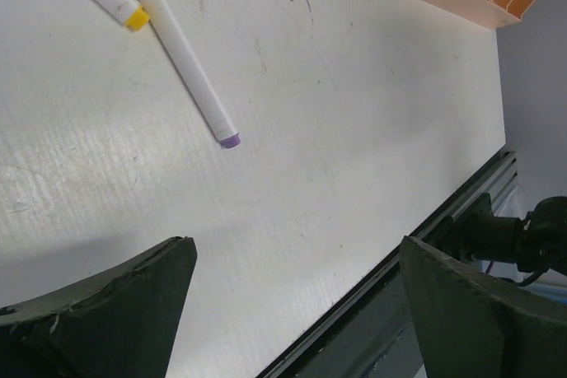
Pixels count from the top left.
How far ahead of the fingertips, along the approach axis, is the yellow cap near <138, 20>?
1. 9.3 centimeters
2. 6.1 centimeters

1.

How far off is the purple cap near <195, 78> from the hand's fingertips?
1. 10.9 centimeters
2. 36.5 centimeters
3. 5.9 centimeters
4. 19.9 centimeters

1.

You're trying to reach the yellow cap near <138, 20>. Move left or right?
1. left
2. right

1.

